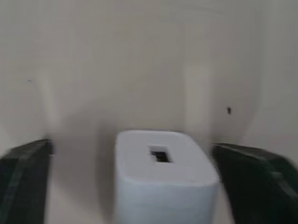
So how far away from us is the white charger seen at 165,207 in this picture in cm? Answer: 7.8 cm
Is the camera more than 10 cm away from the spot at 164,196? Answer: no
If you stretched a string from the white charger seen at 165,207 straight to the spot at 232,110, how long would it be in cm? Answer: 4.4 cm
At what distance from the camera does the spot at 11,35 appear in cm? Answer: 9.4 cm
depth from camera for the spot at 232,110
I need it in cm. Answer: 10.9 cm
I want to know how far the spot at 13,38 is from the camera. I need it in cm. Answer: 9.4 cm
